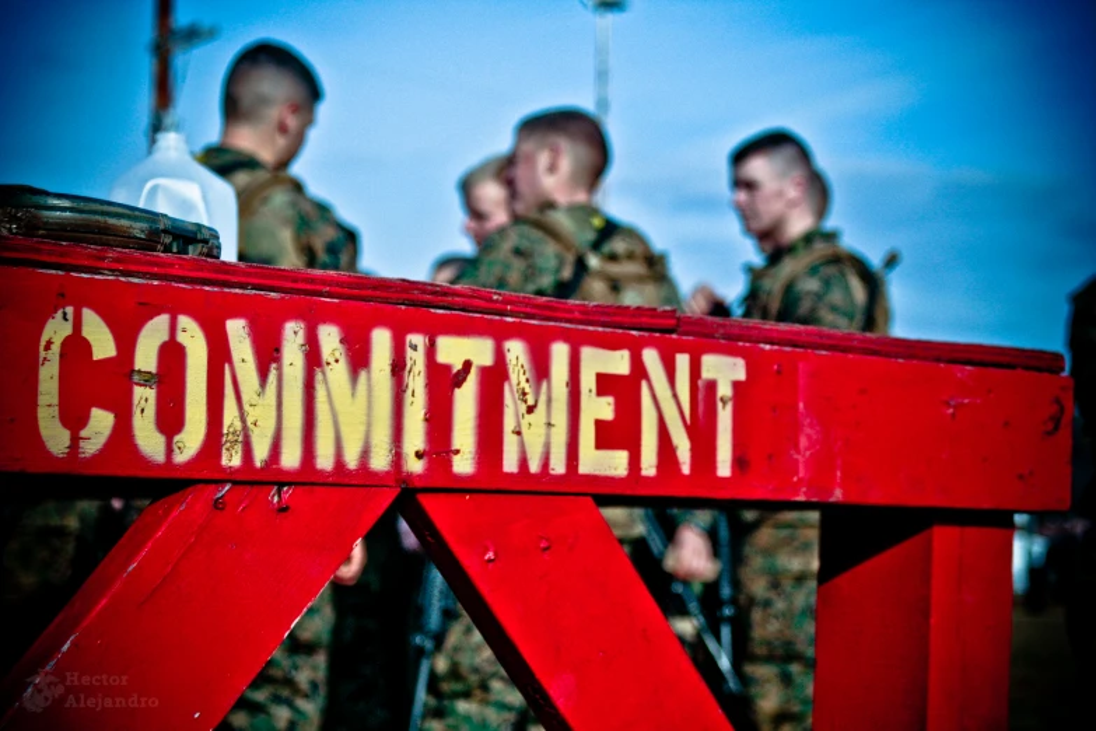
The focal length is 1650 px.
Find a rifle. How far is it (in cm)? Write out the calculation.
Pixel: (694, 605)
Opposite edges: (644, 509), (741, 693)
Apparent size = sqrt((741 - 644)^2 + (693 - 509)^2) = 208 px
Actual size: about 44.3 cm
Distance from the camera = focal length * actual size / apparent size = 1650 * 44.3 / 208 = 351.4 cm
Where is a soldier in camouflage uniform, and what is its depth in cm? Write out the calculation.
Pixel: (554, 269)
Opposite edges: (513, 727), (584, 114)
Apparent size = sqrt((584 - 513)^2 + (727 - 114)^2) = 617 px
Actual size: about 124.3 cm
Distance from the camera = focal length * actual size / apparent size = 1650 * 124.3 / 617 = 332.4 cm
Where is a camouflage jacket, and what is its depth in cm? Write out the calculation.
Pixel: (559, 272)
Opposite edges: (545, 210), (701, 527)
Apparent size = sqrt((701 - 545)^2 + (527 - 210)^2) = 353 px
Actual size: about 70.9 cm
Distance from the camera = focal length * actual size / apparent size = 1650 * 70.9 / 353 = 331.4 cm
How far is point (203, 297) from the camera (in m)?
1.850
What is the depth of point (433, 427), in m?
1.913
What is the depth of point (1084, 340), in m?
3.030
